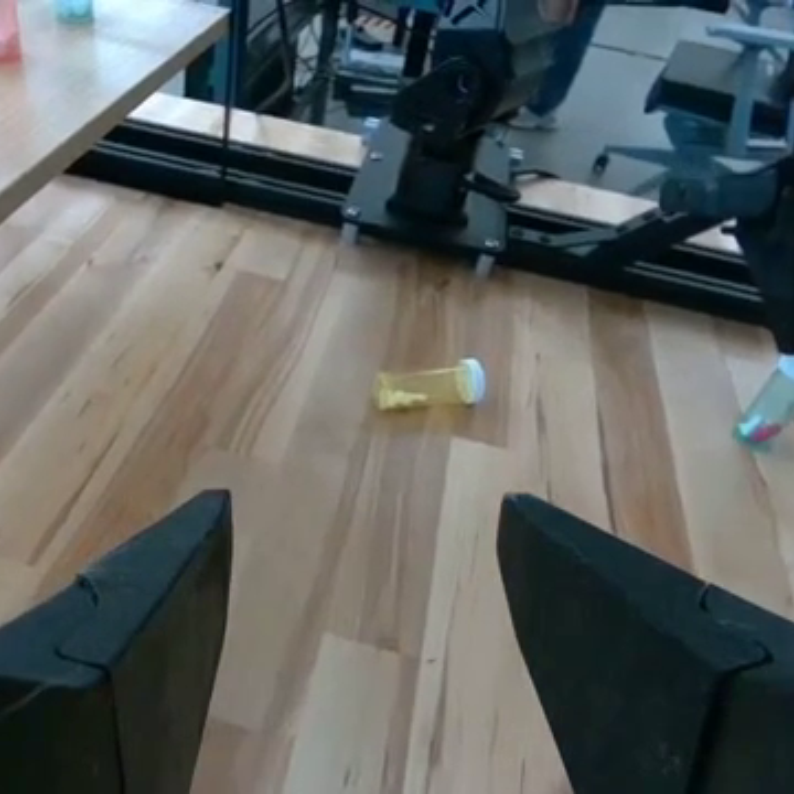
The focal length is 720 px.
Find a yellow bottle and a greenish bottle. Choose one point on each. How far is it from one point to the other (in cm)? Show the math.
Yellow bottle: at (431, 387), depth ≈ 42.1 cm
Greenish bottle: at (779, 406), depth ≈ 40.8 cm
Difference in the image plane ≈ 20.0 cm
Depth difference = 42.1 − 40.8 = 1.3 cm
Total distance = √(difference in the image plane² + depth difference²) = √(20.0² + 1.3²) = 20.0 cm
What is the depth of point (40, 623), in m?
0.064
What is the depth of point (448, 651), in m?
0.307
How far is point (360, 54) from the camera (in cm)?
269.2
